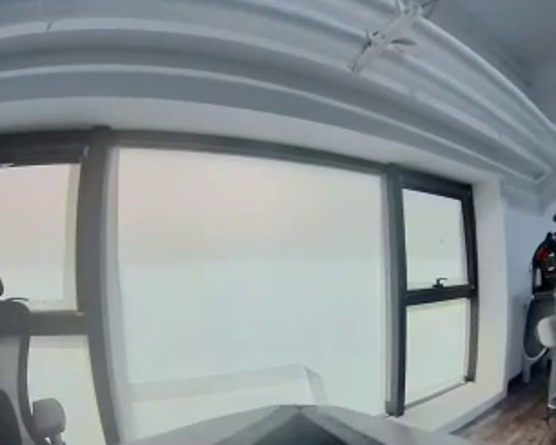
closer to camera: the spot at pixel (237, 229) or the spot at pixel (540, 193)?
The spot at pixel (237, 229)
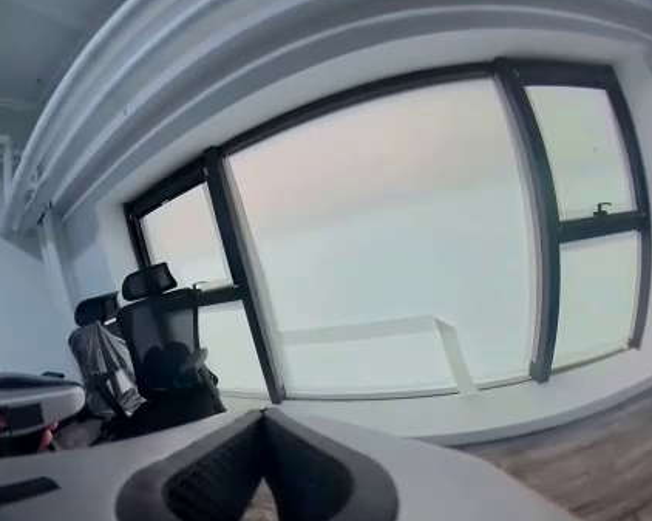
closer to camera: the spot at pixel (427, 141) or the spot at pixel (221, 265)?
The spot at pixel (427, 141)
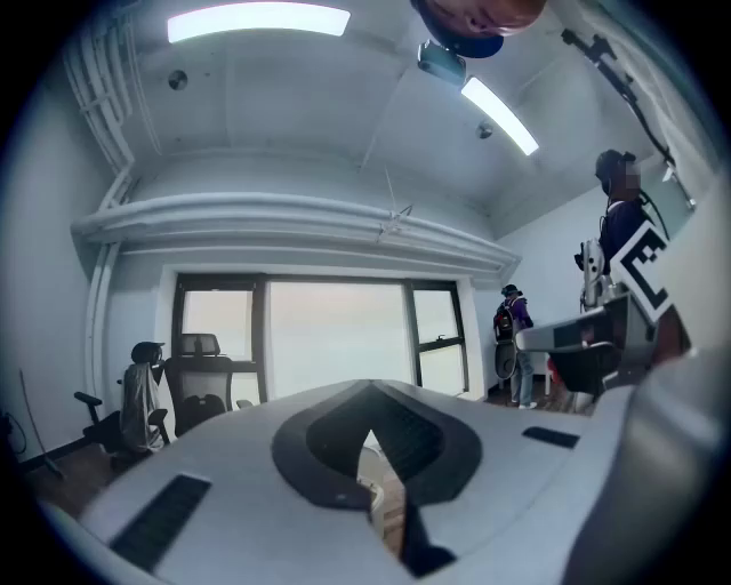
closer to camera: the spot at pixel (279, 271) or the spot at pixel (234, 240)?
The spot at pixel (234, 240)
